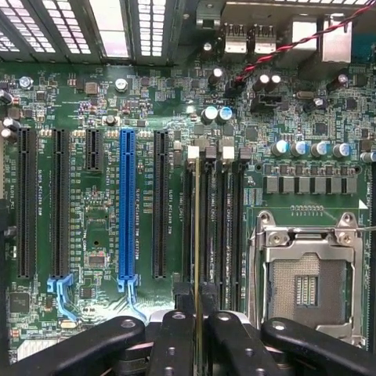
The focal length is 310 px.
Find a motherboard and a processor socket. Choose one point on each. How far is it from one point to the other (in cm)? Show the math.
Motherboard: at (99, 103), depth ≈ 19.3 cm
Processor socket: at (307, 285), depth ≈ 20.0 cm
Offset across the image ≈ 17.8 cm
Depth offset = 20.0 - 19.3 = 0.7 cm
Total distance = √(offset across the image² + depth offset²) = √(17.8² + 0.7²) = 17.8 cm
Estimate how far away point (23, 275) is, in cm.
18.2
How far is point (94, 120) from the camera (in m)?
0.19
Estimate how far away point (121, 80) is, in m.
0.19
